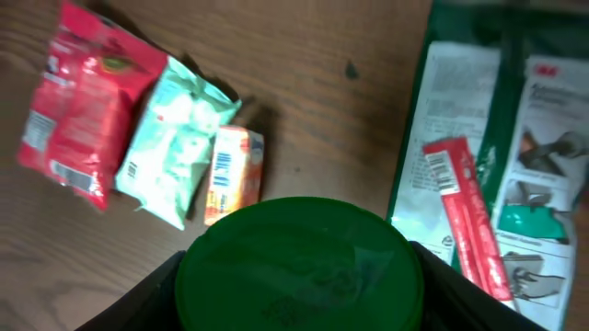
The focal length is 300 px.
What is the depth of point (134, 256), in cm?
28.4
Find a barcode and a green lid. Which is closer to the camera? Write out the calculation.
Barcode: pixel (438, 159), depth ≈ 22.7 cm
Green lid: pixel (301, 265), depth ≈ 7.6 cm
Compare the depths: 7.6 < 22.7
Answer: green lid
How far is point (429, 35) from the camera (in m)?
0.239
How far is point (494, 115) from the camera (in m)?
0.221
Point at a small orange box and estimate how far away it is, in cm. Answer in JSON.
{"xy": [237, 154], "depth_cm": 21.2}
